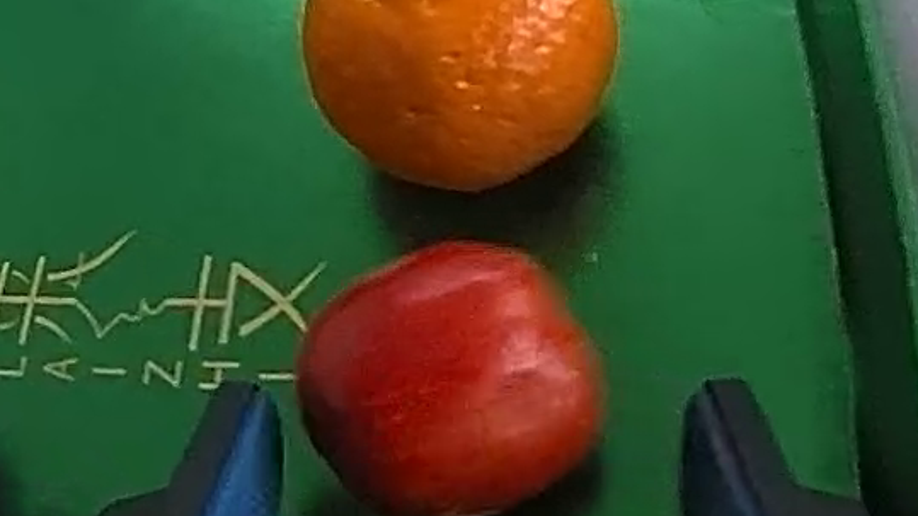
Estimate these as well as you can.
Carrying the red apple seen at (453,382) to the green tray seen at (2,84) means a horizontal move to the left in the frame.
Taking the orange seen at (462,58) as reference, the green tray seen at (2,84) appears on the left side in the photo.
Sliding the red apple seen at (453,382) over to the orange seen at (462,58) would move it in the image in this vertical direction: up.
